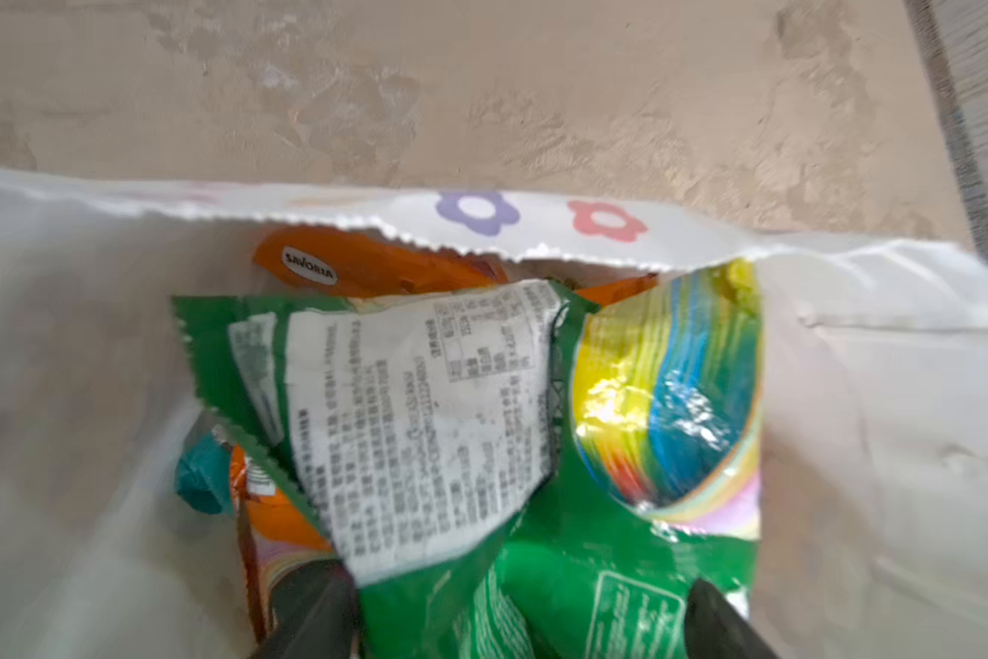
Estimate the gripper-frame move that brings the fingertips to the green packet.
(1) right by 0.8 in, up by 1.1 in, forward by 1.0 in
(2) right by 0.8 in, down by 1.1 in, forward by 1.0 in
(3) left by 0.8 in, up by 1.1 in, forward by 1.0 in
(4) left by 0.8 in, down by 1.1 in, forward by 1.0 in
(3)
